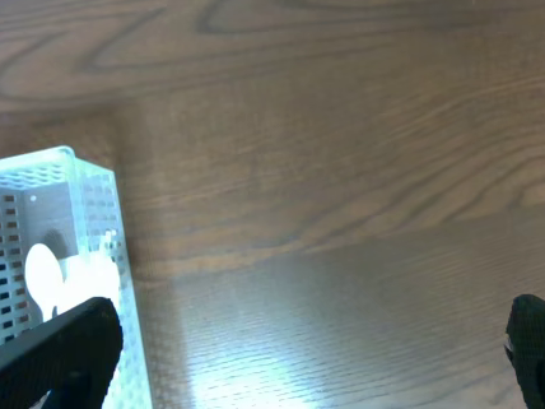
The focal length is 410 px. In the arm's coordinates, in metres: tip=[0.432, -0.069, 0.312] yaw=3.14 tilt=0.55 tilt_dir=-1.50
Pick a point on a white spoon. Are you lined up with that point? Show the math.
White spoon: pixel (45, 275)
Going straight down, the gripper lands at: (320, 251)
Offset right in the picture: about -0.273 m
Offset up in the picture: about -0.025 m
Picture right, in the arm's axes = (cos(yaw), sin(yaw)) = (cos(3.14), sin(3.14)) = (-1.000, 0.002)
Picture up, in the arm's axes = (-sin(yaw), cos(yaw)) = (-0.002, -1.000)
Move = offset right * picture right + offset up * picture up = -0.273 * (-1.000, 0.002) + (-0.025) * (-0.002, -1.000) = (0.273, 0.024) m
Goal = tip + move = (0.432, -0.069) + (0.273, 0.024) = (0.705, -0.045) m
Distance to move = sqrt(0.273^2 + 0.024^2) = 0.274 m
Lined up (within 0.02 m)? 0.274 >= 0.02, so no
